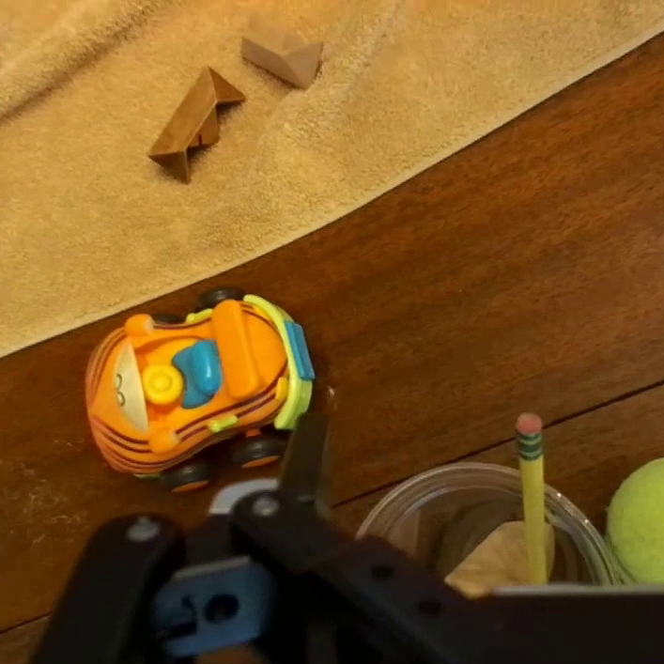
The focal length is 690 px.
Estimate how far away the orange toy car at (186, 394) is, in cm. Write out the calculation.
Actual span ≈ 11.4 cm
Endpoints: (90, 426), (308, 355)
Span in the image = sqrt((308 - 90)^2 + (426 - 355)^2) = 229 px
Distance = focal length * actual span / span in the image = 690 * 11.4 / 229 = 34.3 cm
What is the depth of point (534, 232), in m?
0.358
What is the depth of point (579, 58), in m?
0.362
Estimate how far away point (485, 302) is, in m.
0.360
